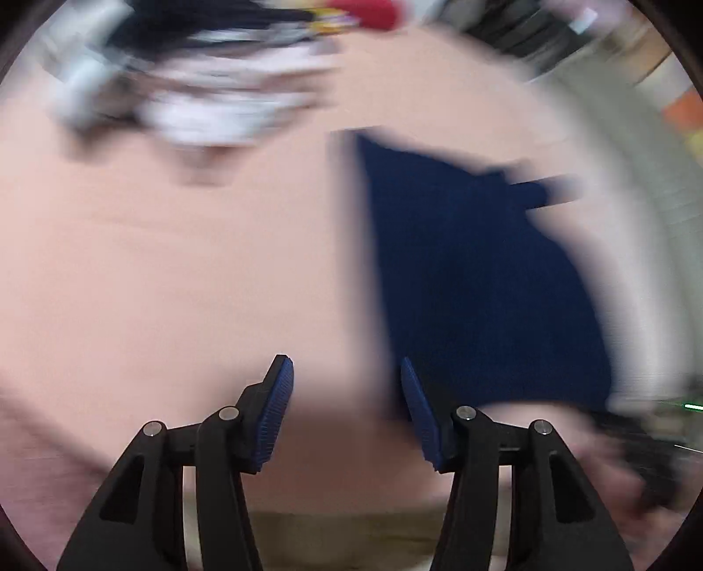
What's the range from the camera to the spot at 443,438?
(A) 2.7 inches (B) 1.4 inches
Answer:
(A)
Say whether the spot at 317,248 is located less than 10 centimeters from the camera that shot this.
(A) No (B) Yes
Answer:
(A)
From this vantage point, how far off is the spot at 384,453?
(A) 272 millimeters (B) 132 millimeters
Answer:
(B)
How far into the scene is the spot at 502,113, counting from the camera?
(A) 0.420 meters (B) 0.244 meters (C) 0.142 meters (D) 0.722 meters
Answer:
(A)
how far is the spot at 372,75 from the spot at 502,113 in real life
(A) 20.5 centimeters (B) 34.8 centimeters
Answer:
(B)
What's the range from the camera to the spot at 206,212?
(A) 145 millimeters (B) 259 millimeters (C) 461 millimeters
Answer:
(A)
